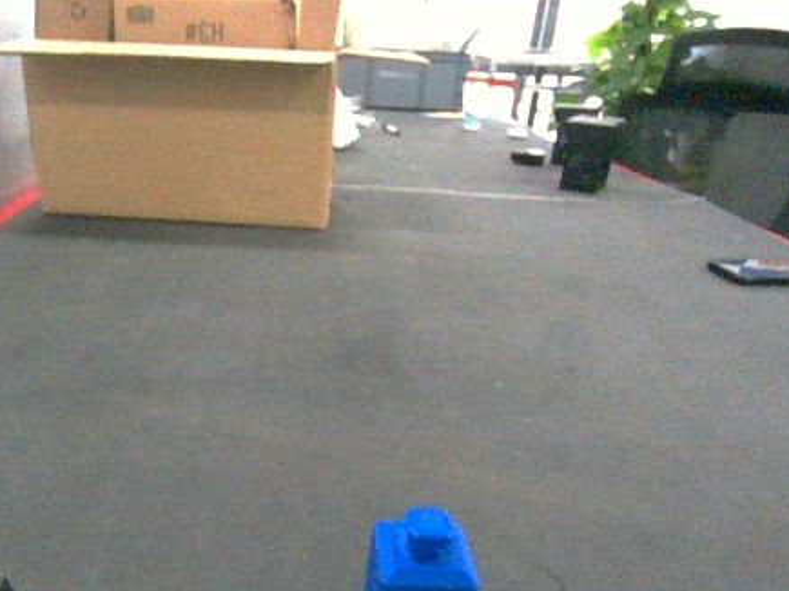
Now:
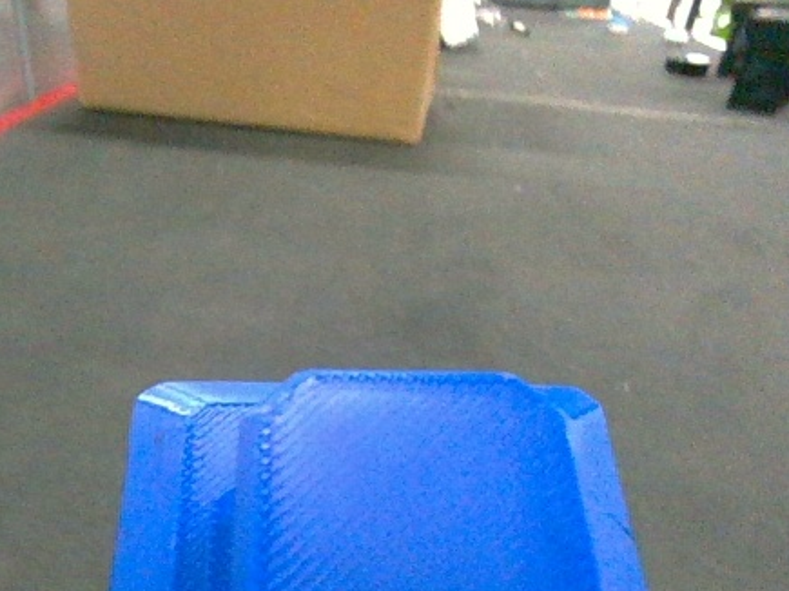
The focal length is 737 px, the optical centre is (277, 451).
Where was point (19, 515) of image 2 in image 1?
[107, 489]
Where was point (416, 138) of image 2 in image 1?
[324, 225]
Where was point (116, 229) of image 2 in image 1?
[106, 305]
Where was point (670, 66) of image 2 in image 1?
[514, 157]
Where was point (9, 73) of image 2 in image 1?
out of view
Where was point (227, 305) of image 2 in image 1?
[209, 353]
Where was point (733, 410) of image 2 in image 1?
[571, 395]
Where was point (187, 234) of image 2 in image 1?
[163, 305]
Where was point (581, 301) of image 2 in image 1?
[463, 334]
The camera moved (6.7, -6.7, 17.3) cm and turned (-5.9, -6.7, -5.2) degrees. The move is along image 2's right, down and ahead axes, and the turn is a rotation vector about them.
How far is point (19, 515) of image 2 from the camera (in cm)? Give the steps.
In image 1: (107, 489)
Lens distortion: small
With the camera's turn undone = (107, 489) rotated by (5.9, 6.7, 5.2) degrees = (196, 402)
Parallax in x = 196 - 19 = 177 px
Pixels from centre = 196 - 277 = -81 px
Depth = (focal length * move right - pixels from centre * move ahead) / parallax = (737 * 6.7 - (-81) * 17.3) / 177 = (4937.9 - (-1401.3)) / 177 = 6339.2 / 177 = 35.8 cm
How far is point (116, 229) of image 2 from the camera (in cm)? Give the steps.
In image 1: (106, 305)
Lens distortion: small
With the camera's turn undone = (106, 305) rotated by (5.9, 6.7, 5.2) degrees = (209, 217)
Parallax in x = 209 - 116 = 93 px
Pixels from centre = 209 - 277 = -68 px
Depth = (focal length * move right - pixels from centre * move ahead) / parallax = (737 * 6.7 - (-68) * 17.3) / 93 = (4937.9 - (-1176.4)) / 93 = 6114.3 / 93 = 65.7 cm
